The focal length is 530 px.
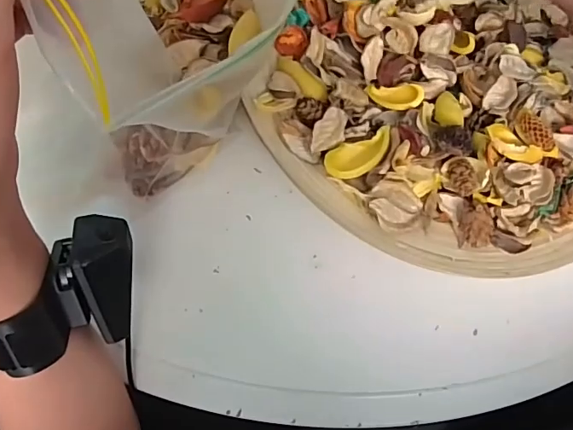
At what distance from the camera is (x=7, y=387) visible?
9.70 inches

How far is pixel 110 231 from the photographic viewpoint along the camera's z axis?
0.23m

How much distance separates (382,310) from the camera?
0.32m

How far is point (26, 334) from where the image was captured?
0.702 ft

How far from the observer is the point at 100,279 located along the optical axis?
0.770 ft

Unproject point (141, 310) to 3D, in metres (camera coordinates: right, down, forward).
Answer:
(-0.092, 0.058, 0.319)

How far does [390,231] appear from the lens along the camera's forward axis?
287mm

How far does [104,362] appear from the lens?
28.0 cm

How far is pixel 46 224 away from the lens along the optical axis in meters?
0.32

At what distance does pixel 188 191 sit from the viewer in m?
0.33
